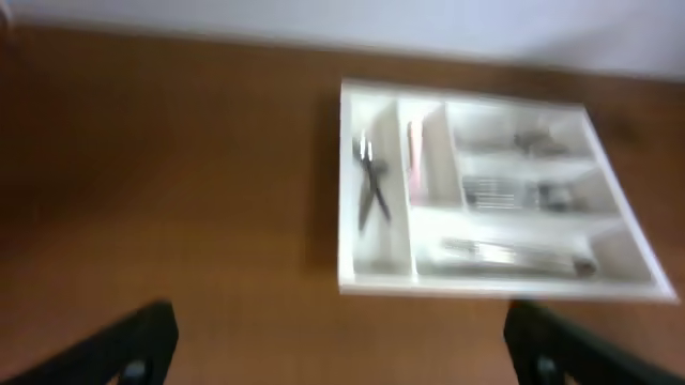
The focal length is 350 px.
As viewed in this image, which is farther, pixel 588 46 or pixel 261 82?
pixel 588 46

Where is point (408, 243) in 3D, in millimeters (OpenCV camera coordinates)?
(82, 64, 443)

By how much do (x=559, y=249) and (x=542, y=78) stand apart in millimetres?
397

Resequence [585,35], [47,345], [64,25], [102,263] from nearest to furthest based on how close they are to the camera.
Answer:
[47,345]
[102,263]
[64,25]
[585,35]

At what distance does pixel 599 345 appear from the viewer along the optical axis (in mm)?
65

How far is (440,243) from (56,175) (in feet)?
1.792

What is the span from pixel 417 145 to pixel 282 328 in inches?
13.98

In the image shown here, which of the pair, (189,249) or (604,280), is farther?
(604,280)

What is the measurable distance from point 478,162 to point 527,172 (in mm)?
89

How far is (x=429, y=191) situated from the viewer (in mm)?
542

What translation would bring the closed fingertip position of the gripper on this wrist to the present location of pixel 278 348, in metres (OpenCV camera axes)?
(-0.074, 0.146, 0.307)

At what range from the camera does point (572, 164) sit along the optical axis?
21.59 inches

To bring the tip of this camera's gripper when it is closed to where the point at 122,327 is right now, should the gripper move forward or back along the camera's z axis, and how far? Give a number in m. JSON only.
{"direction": "back", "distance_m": 0.021}

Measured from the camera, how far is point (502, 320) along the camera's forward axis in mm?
450

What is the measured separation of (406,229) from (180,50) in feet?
1.709

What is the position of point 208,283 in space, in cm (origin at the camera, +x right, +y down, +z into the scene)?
(-16.8, 11.2, 42.9)

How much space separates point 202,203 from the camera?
1.587ft

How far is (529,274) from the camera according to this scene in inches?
19.11

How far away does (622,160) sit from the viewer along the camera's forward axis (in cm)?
62.5

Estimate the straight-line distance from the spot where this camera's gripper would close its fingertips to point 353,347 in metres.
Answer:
0.351

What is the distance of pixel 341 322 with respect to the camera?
0.425m

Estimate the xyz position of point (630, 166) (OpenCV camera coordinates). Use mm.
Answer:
(519, -49, 622)

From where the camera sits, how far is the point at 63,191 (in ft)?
1.534

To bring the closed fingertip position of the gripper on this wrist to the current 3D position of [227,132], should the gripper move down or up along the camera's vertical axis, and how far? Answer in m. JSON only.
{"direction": "up", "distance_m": 0.131}

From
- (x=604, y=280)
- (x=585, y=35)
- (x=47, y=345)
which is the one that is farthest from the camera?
(x=585, y=35)

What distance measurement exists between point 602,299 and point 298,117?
0.531 metres

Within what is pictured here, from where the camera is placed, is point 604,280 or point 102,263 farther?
point 604,280
